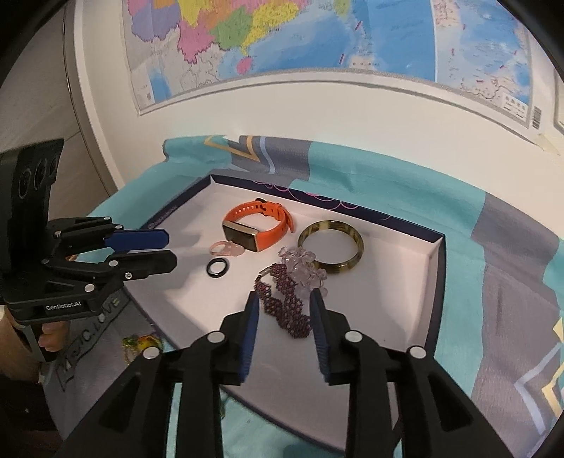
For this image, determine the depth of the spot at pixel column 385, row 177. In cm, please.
24.7 cm
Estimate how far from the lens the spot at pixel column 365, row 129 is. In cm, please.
24.0 cm
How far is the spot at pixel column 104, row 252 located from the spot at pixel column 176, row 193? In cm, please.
15.4 cm
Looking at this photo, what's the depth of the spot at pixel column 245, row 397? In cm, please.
11.7 cm
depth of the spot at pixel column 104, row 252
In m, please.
0.242 m
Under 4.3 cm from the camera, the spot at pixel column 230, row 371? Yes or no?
no
